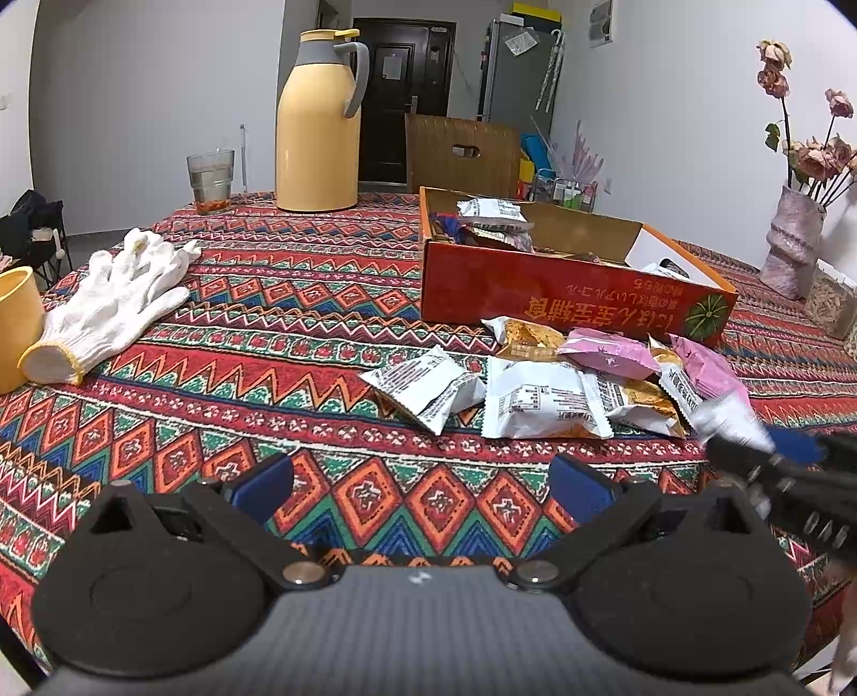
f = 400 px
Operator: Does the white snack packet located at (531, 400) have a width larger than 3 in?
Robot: nope
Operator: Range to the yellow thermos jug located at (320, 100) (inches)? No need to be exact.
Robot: Maybe 20 in.
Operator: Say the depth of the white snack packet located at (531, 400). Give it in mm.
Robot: About 221 mm.
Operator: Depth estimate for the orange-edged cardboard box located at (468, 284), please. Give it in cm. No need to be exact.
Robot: Roughly 31 cm.
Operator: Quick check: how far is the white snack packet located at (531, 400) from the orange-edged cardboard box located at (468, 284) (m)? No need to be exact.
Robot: Around 0.12 m, point to point.
